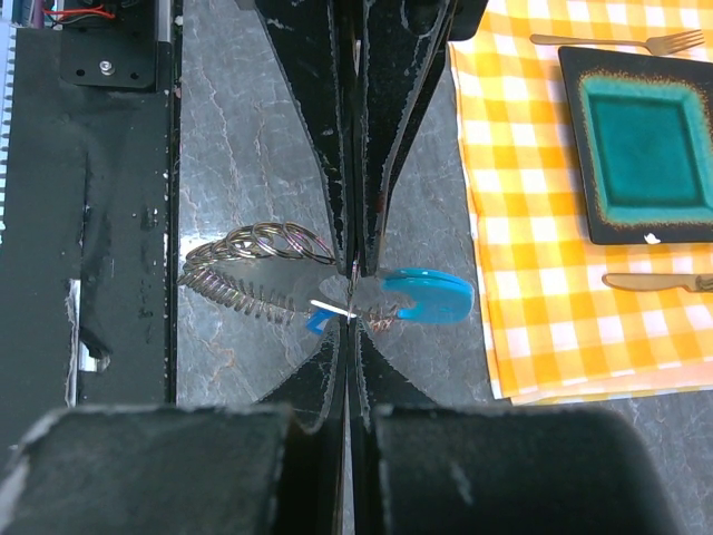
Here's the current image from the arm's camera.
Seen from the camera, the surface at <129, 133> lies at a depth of 0.351 metres.
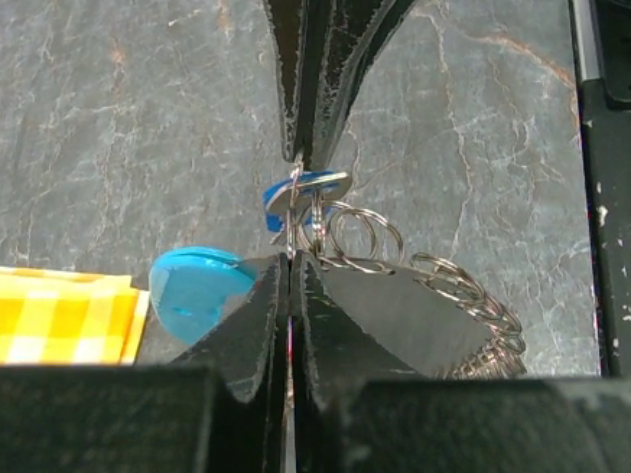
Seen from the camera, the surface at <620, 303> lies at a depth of 0.293 metres.
